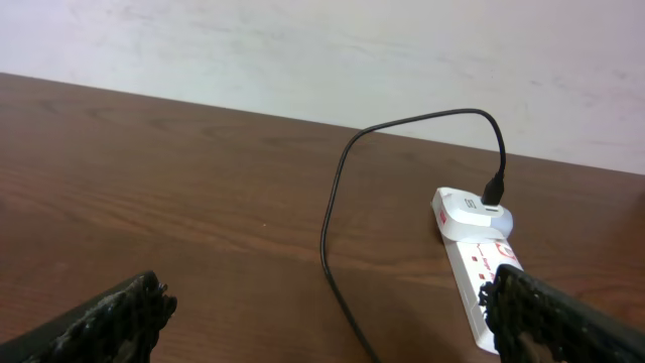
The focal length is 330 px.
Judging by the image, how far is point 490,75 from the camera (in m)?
0.544

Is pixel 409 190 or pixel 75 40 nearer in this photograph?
pixel 409 190

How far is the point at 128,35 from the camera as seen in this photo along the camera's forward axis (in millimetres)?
562

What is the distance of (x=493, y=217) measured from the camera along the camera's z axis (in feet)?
1.075

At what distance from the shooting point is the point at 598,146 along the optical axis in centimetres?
58.2

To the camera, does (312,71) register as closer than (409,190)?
No

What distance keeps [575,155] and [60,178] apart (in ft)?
2.654

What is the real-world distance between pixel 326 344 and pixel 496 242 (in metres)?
0.199

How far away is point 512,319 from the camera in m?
0.083

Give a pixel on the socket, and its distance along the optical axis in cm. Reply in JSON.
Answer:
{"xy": [485, 272], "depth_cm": 30.2}

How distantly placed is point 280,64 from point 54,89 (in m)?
0.434

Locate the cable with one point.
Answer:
(328, 217)

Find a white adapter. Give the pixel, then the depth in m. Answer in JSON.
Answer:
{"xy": [464, 210], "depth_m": 0.333}

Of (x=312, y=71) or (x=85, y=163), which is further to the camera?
(x=312, y=71)

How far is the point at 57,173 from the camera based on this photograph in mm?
392

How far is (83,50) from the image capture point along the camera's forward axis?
584 millimetres

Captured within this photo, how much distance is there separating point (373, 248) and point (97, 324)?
29.8cm

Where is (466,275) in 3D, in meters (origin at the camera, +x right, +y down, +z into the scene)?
(0.137, 0.090, 0.305)

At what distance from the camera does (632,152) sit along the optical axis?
579mm

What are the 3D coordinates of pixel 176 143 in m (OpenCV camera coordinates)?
(-0.211, -0.053, 0.484)
